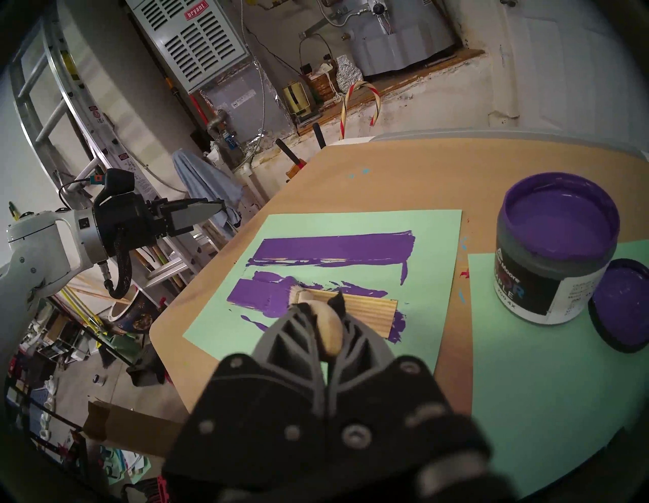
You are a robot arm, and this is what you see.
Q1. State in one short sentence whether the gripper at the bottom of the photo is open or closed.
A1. The gripper is closed on the handle of a tool.

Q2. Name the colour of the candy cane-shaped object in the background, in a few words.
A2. Red and white

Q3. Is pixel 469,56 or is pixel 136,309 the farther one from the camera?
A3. Pixel 136,309.

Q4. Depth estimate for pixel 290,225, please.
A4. 14.0 inches.

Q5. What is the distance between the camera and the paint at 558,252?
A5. 4.0 inches.

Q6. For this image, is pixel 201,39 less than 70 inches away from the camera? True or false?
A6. True.

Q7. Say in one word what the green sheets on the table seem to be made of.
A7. Paper

